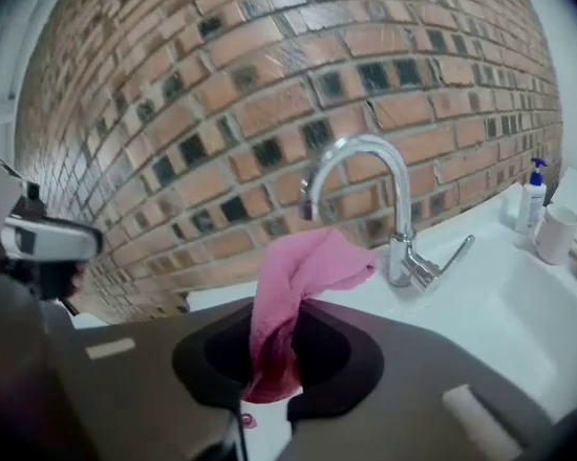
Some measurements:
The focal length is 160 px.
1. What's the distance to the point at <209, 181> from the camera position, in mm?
Somewhere near 244 mm.
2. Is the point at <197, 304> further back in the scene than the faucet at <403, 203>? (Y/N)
Y
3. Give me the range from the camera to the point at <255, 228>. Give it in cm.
The point at <255, 228> sits about 28.7 cm away.
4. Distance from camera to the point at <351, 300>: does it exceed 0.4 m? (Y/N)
N
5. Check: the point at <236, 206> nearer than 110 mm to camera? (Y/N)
N
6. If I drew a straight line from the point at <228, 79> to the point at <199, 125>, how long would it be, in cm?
Just about 8.3 cm.
